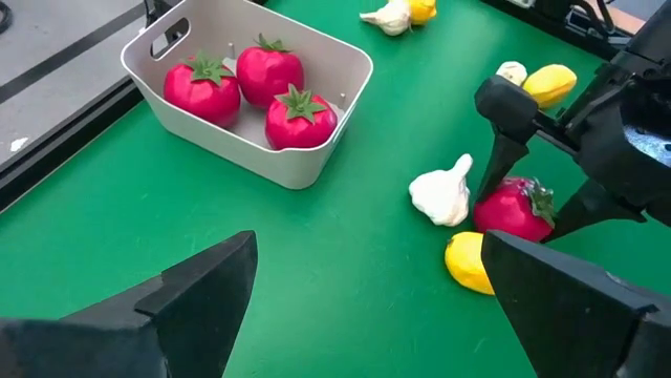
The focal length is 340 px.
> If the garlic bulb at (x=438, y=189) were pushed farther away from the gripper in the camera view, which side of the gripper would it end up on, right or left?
Right.
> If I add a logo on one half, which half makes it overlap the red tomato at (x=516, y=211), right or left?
Right.
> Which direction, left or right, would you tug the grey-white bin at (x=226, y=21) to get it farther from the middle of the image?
Left.
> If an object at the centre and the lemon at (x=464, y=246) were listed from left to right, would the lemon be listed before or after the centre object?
After.
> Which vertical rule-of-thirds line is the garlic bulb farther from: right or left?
Left.
